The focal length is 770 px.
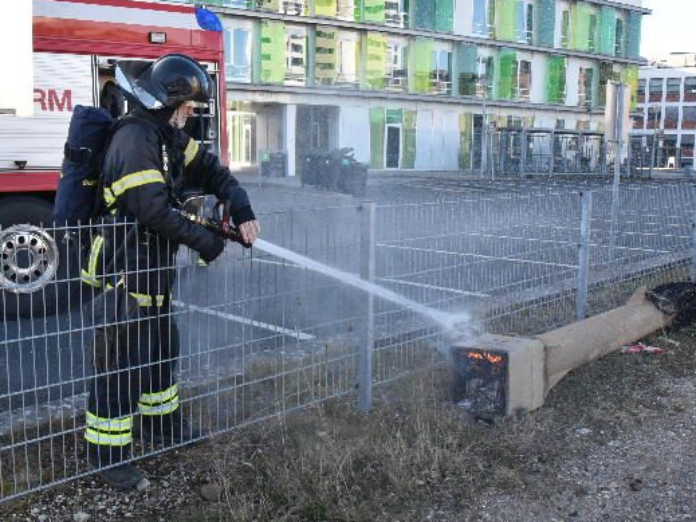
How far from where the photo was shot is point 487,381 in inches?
174

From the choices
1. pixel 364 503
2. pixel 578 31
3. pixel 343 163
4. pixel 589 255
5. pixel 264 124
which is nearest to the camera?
pixel 364 503

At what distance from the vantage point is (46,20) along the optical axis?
23.0 ft

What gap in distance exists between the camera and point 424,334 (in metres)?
5.07

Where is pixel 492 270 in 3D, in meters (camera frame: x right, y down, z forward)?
(1.02, 0.07, 5.44)

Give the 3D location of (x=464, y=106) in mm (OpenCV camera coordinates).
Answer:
(6185, -8184, 40767)

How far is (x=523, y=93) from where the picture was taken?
4338cm

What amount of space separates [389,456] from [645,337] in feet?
10.7

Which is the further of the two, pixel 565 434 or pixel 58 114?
pixel 58 114

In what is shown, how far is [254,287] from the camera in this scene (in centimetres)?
397

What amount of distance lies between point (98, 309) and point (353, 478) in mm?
1434

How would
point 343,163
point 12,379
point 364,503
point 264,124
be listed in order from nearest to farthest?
1. point 364,503
2. point 12,379
3. point 343,163
4. point 264,124

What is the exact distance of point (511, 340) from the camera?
4.64 m

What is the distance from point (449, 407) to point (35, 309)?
3.58 metres

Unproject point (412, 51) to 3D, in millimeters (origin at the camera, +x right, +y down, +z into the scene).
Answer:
(3223, -10488, 38470)

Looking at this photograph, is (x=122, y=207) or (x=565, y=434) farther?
(x=565, y=434)

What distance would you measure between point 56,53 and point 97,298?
4280 mm

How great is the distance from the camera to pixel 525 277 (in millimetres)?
5744

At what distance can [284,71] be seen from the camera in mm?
34434

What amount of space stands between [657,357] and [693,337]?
78cm

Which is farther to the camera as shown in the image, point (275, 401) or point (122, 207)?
point (275, 401)

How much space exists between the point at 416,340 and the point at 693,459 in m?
1.75

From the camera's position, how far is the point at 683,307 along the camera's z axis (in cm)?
644
